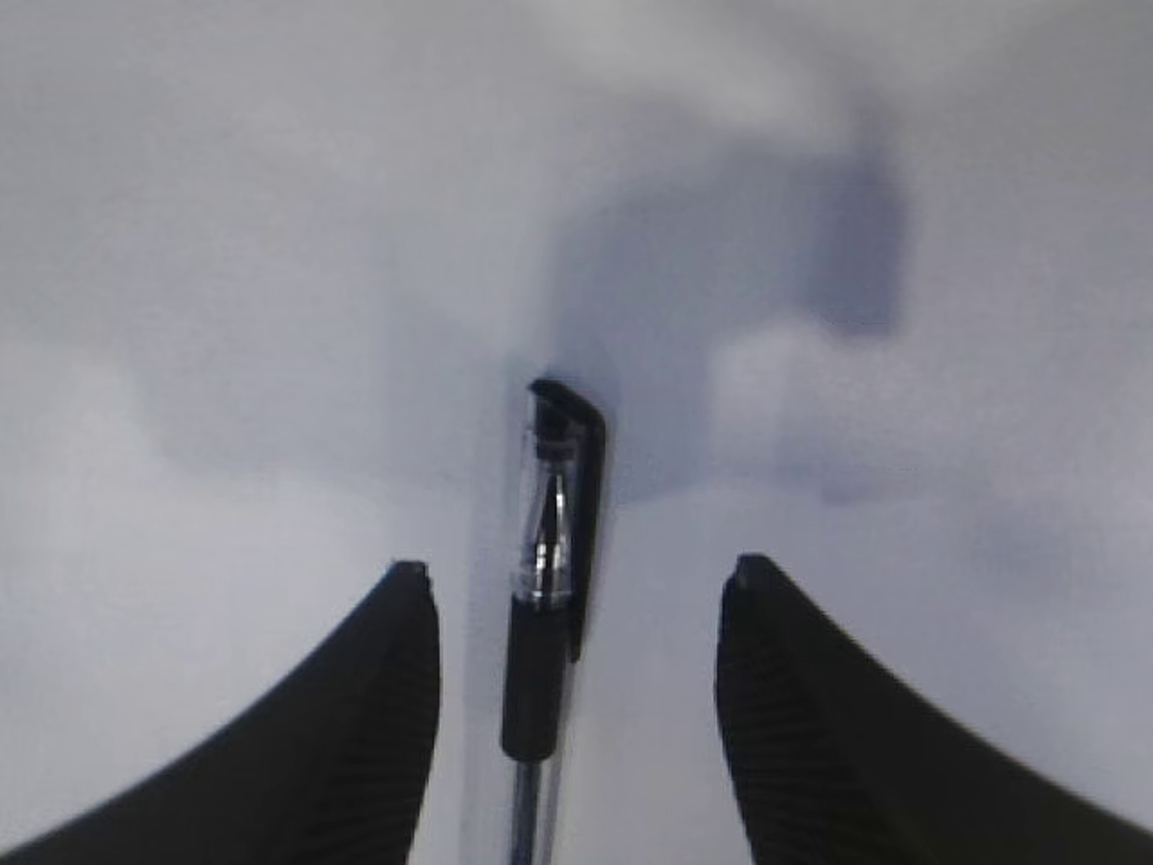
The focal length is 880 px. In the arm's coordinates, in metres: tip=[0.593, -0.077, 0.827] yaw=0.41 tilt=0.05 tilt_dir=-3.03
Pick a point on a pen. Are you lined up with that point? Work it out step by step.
Pen: pixel (566, 431)
Where the gripper would land: (575, 504)
Error right in the picture ≈ -0.001 m
Error up in the picture ≈ 0.012 m
Picture right, in the arm's axes = (cos(yaw), sin(yaw)) = (cos(0.41), sin(0.41)) = (0.917, 0.399)
Picture up, in the arm's axes = (-sin(yaw), cos(yaw)) = (-0.399, 0.917)
Move = error right * picture right + error up * picture up = -0.001 * (0.917, 0.399) + 0.012 * (-0.399, 0.917) = (-0.006, 0.011) m
Target = tip + move = (0.593, -0.077) + (-0.006, 0.011) = (0.587, -0.066) m
Length of the move = sqrt((-0.006)^2 + 0.011^2) = 0.013 m
Lined up (within 0.02 m)? 0.013 < 0.02, so yes
